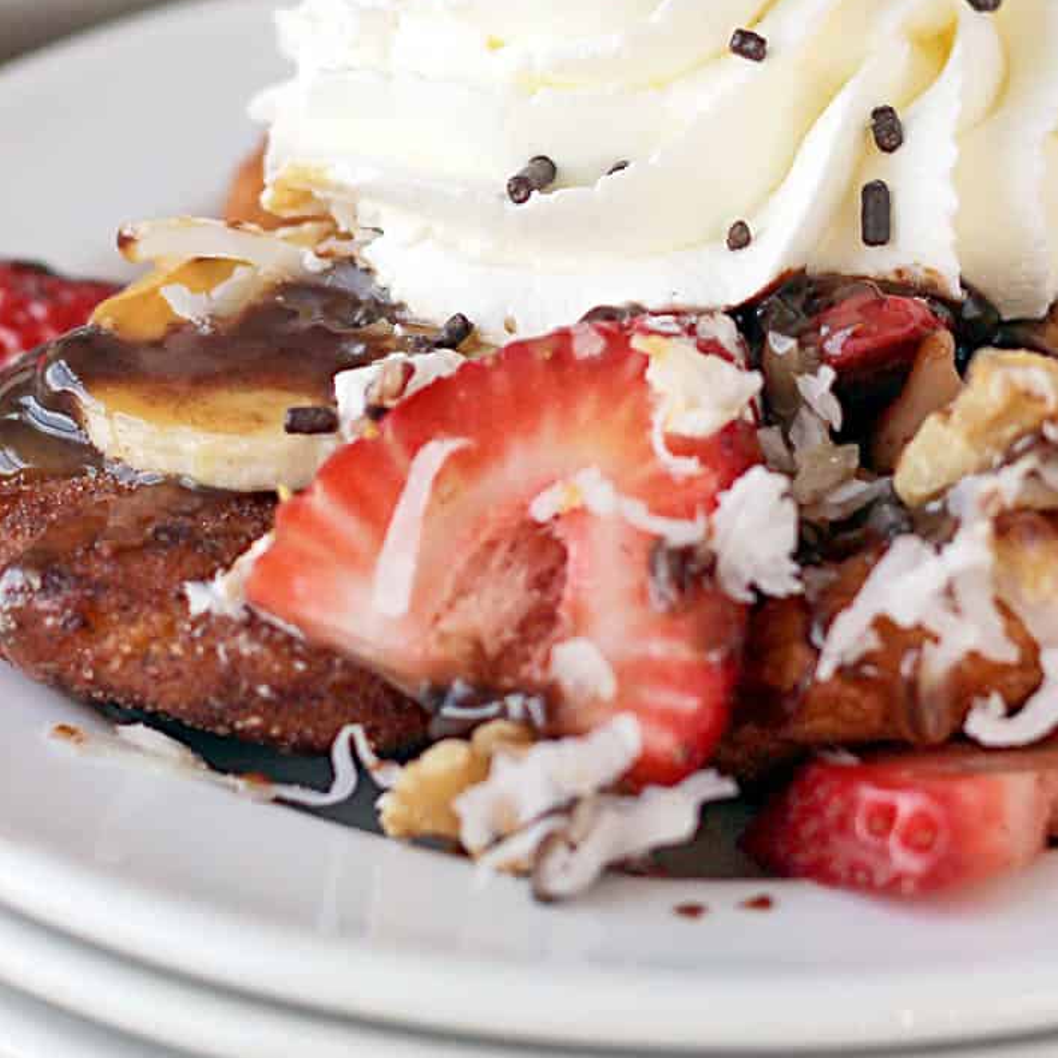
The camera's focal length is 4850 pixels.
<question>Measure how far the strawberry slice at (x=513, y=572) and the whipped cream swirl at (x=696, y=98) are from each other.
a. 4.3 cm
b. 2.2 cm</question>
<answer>a</answer>
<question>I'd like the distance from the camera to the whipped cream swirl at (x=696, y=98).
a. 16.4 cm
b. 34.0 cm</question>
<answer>b</answer>
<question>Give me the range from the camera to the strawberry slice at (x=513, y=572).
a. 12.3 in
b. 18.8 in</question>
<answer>a</answer>
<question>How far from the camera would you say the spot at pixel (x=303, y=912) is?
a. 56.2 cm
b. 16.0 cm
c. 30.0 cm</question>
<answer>c</answer>
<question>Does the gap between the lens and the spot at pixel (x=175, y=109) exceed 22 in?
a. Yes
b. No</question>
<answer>b</answer>
